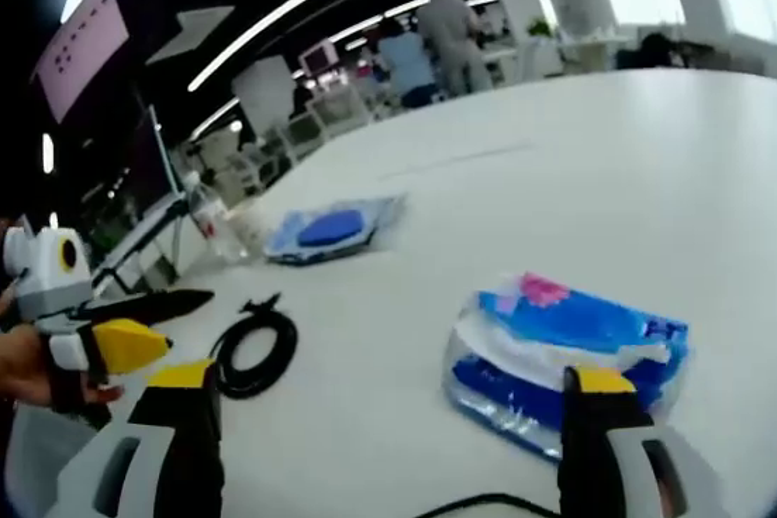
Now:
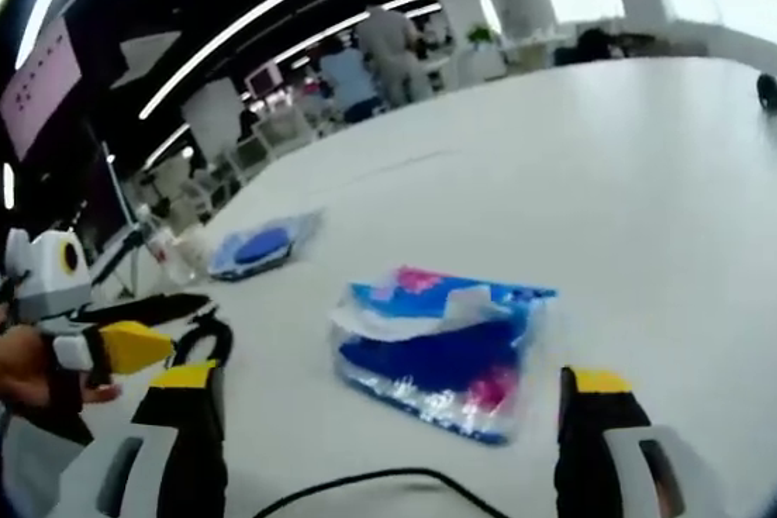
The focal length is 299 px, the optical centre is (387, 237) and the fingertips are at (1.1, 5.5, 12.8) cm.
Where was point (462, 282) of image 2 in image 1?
[590, 300]
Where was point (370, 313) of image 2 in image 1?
[501, 330]
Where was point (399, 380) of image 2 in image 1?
[523, 413]
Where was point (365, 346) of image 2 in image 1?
[484, 368]
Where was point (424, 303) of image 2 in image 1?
[557, 323]
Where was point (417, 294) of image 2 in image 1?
[542, 309]
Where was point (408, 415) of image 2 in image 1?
[530, 454]
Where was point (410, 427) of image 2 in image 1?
[530, 465]
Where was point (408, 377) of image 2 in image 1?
[536, 412]
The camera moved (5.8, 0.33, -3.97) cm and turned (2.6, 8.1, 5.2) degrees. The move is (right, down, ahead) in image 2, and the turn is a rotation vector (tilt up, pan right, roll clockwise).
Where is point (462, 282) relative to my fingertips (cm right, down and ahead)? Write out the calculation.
Same point in image 1: (590, 300)
Lens distortion: too large to triangulate
Estimated depth ≈ 22.6 cm
Right of the camera = (x − centre x) × depth / focal length = (462 − 387) × 22.6 / 299 = 5.7 cm
Down from the camera = (y − centre y) × depth / focal length = (282 − 237) × 22.6 / 299 = 3.4 cm
Offset = (right, down, depth) − fingertips = (5.7, 3.4, 22.6) − (1.1, 5.5, 12.8) = (4.6, -2.1, 9.8) cm
Between the fingers? no
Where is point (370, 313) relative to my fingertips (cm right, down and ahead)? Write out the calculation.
Same point in image 1: (501, 330)
Lens distortion: too large to triangulate
Estimated depth ≈ 19.8 cm
Right of the camera = (x − centre x) × depth / focal length = (370 − 387) × 19.8 / 299 = -1.1 cm
Down from the camera = (y − centre y) × depth / focal length = (313 − 237) × 19.8 / 299 = 5.0 cm
Offset = (right, down, depth) − fingertips = (-1.1, 5.0, 19.8) − (1.1, 5.5, 12.8) = (-2.2, -0.5, 7.0) cm
Between the fingers? no
